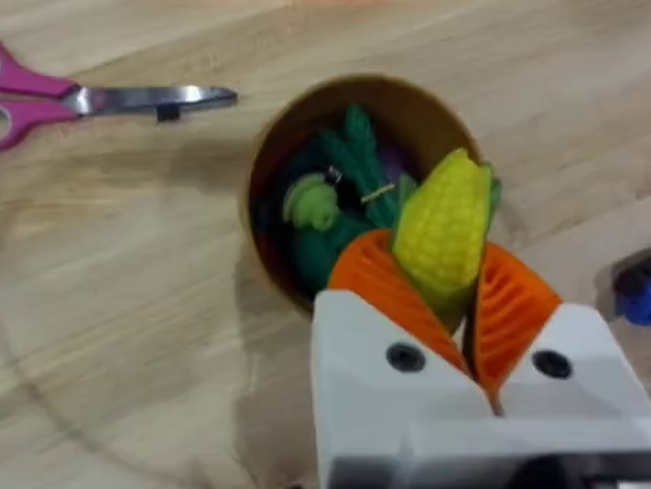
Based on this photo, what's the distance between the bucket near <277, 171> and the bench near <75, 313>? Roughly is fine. 17 centimetres.
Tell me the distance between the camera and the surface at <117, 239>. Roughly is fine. 34 centimetres.
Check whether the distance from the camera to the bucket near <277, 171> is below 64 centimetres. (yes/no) Yes.
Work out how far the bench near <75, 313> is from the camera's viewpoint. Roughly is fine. 33 centimetres.
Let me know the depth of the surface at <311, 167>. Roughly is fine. 32 centimetres.
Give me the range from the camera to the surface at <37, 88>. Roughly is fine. 33 centimetres.
